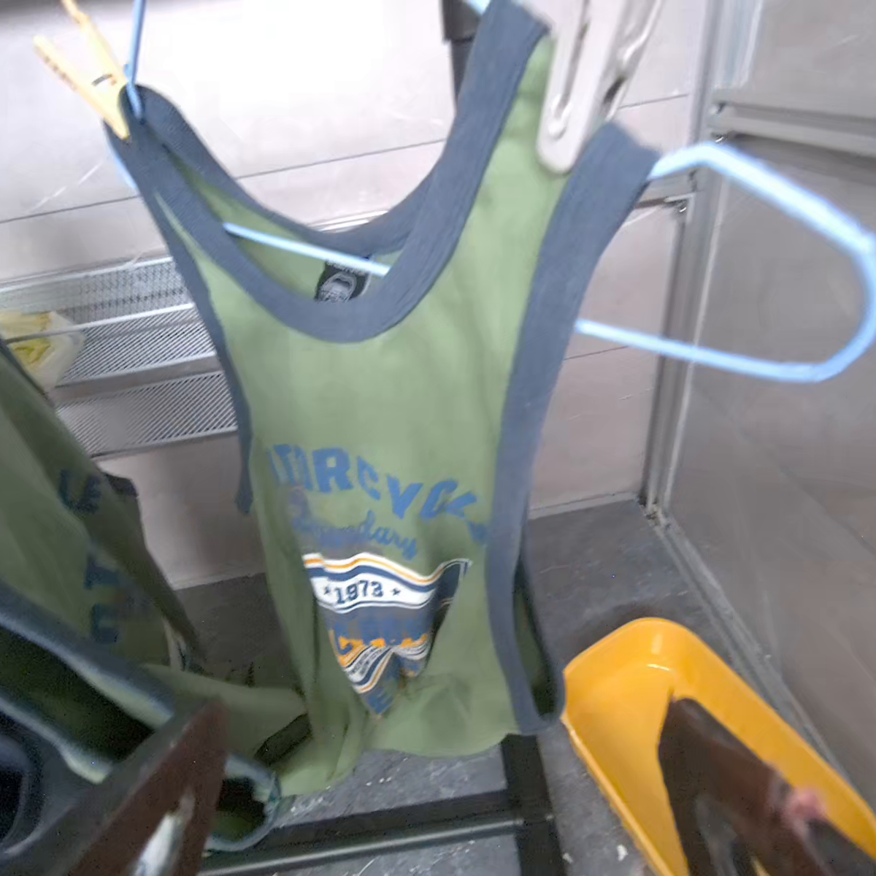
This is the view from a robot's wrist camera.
The approach-axis offset between the TCP and the white clothespin at 600,50 is 8.5 cm.
In the left-right direction, the white clothespin at 600,50 is displaced from the claw by 3.5 cm right.
To be aimed dead at the white clothespin at 600,50, I should move in my camera view up.
